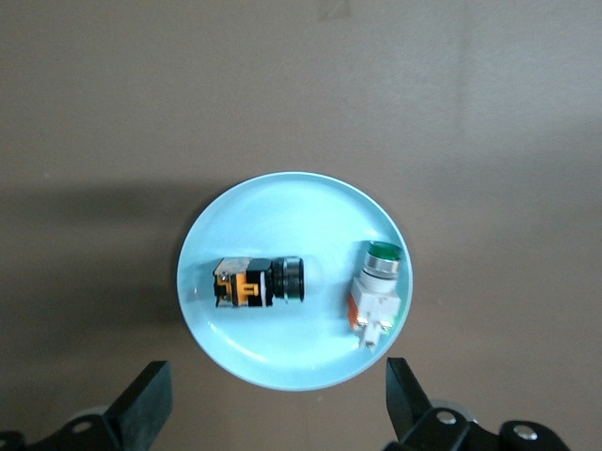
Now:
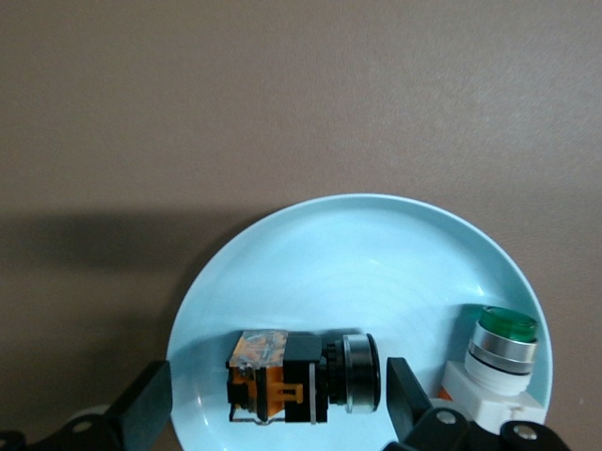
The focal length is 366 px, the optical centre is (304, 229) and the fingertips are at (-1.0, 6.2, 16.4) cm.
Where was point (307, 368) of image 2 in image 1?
[260, 274]
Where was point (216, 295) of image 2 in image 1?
[206, 236]
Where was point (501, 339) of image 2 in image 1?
[378, 259]
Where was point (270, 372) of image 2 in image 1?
[238, 277]
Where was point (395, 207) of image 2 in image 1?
[318, 180]
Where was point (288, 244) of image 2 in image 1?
[250, 203]
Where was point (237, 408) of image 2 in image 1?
[220, 299]
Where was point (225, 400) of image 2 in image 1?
[213, 295]
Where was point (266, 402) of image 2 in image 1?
[237, 295]
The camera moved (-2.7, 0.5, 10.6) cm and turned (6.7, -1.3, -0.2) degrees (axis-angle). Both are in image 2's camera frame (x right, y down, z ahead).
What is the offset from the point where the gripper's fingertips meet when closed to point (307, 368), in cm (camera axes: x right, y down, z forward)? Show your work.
Same point in image 1: (260, 274)
Lens distortion: small
Corrected for the turn = (260, 274) rotated by (-6.7, 1.3, 0.2) degrees = (267, 318)
Parallax in y = 318 - 368 = -50 px
Pixels from centre = 318 - 229 = 89 px
Depth = (focal length * move down - pixels from centre * move ahead) / parallax = (366 * 0.5 - 89 * 10.6) / (-50) = (183 - 943.4) / (-50) = -760.4 / (-50) = 15.2 cm
Right of the camera = (x - centre x) * depth / focal length = (307 - 304) * 15.2 / 366 = 0.1 cm
Down from the camera = (y - centre y) * depth / focal length = (368 - 229) * 15.2 / 366 = 5.8 cm
From the fingertips = (right, down, depth) - fingertips = (0.1, 5.8, 15.2) - (-1.0, 6.2, 16.4) = (1.1, -0.4, -1.2) cm
Would closing now pinch that exact spot? yes
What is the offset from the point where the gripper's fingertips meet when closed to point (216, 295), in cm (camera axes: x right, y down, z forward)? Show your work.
Same point in image 1: (206, 236)
Lens distortion: small, but the point shifts too little to triangulate reliably
Estimated depth ~ 17.9 cm
Right of the camera = (x - centre x) * depth / focal length = (216 - 304) * 17.9 / 366 = -4.3 cm
Down from the camera = (y - centre y) * depth / focal length = (295 - 229) * 17.9 / 366 = 3.2 cm
From the fingertips = (right, down, depth) - fingertips = (-4.3, 3.2, 17.9) - (-1.0, 6.2, 16.4) = (-3.3, -3.0, 1.5) cm
Would closing now pinch that exact spot? no
